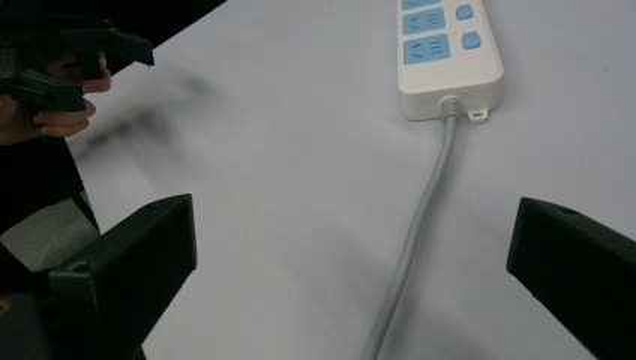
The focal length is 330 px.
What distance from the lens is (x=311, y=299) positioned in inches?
7.68

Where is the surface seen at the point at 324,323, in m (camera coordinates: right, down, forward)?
(0.004, 0.081, 0.184)

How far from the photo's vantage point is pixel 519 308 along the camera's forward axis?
0.16m

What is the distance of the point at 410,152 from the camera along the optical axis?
236 mm

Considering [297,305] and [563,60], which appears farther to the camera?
[563,60]

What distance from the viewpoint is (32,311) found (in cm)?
5.3

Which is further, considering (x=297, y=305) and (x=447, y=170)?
(x=447, y=170)

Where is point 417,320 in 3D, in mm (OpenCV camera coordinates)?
(52, 73, 169)

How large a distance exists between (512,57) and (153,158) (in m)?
0.34

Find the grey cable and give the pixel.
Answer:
[416, 231]

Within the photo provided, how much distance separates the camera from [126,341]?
6.1 centimetres

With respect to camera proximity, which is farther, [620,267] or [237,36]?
[237,36]

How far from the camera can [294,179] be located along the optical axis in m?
0.26

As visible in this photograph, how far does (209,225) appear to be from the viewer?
25.7cm

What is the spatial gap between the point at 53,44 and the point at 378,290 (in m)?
0.35

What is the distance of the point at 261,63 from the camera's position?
1.253 ft

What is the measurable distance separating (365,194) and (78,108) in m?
0.23

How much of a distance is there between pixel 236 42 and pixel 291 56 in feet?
0.38
